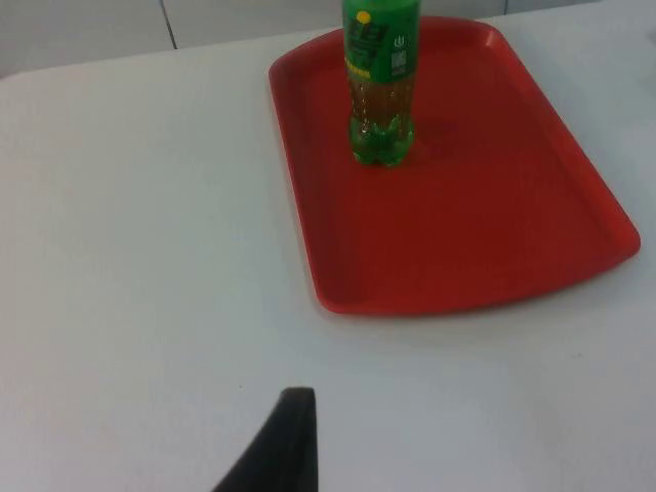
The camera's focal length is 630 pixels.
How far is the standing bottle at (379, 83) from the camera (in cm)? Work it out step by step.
True size ~ 5.1 cm
Edge pixels: (351, 83), (413, 83)
Size in pixels = 413 - 351 = 62 px
Depth = focal length * true size / size in pixels = 630 * 5.1 / 62 = 51.8 cm
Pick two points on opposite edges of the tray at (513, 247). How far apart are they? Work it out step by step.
True size ~ 25.7 cm
Edge pixels: (294, 194), (571, 135)
Size in pixels = sqrt((571 - 294)**2 + (194 - 135)**2) = 283 px
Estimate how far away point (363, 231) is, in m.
0.526
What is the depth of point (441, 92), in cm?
64.1
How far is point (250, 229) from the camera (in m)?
0.538
